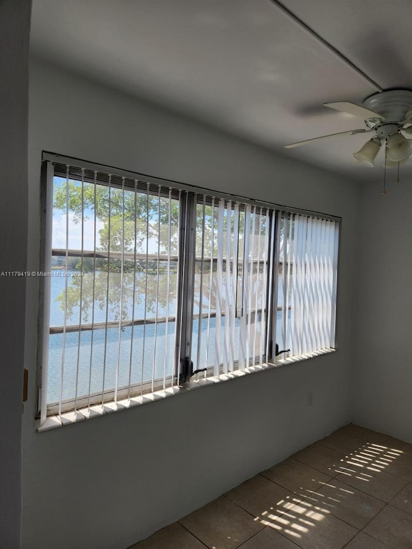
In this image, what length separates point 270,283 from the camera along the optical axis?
2930mm

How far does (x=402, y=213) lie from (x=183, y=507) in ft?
10.4

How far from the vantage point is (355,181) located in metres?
3.77

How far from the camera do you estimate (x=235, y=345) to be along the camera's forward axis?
268cm

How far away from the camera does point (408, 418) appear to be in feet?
11.6

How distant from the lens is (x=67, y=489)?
1.83m

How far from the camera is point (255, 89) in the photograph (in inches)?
70.8

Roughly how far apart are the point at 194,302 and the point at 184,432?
821 millimetres

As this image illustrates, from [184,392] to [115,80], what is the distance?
1.78 m

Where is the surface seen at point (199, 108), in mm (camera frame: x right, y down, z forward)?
(-38, -936, 2080)

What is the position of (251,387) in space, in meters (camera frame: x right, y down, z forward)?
(0.34, 0.85, 2.77)

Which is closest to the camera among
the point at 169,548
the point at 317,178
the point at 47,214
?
the point at 47,214

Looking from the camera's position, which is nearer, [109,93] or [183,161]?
[109,93]

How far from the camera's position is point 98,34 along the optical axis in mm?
1404

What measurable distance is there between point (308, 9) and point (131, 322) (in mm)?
1594

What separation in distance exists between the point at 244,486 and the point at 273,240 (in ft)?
6.08

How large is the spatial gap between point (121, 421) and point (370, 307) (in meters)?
2.82

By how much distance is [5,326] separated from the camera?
58 centimetres

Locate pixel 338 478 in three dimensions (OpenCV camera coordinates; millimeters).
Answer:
(1024, 1580, 2857)

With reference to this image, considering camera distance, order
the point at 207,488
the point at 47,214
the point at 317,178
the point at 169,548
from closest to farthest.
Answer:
the point at 47,214
the point at 169,548
the point at 207,488
the point at 317,178

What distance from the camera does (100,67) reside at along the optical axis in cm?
166

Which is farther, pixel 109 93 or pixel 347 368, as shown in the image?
pixel 347 368

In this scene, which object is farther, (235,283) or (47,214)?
(235,283)
